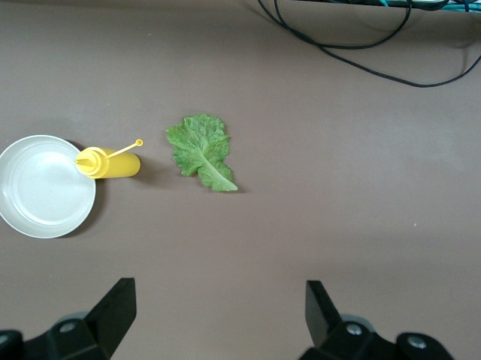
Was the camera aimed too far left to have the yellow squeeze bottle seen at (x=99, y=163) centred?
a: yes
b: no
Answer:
b
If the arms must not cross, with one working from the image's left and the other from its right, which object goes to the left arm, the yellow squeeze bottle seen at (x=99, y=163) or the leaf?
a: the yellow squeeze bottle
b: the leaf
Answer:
a
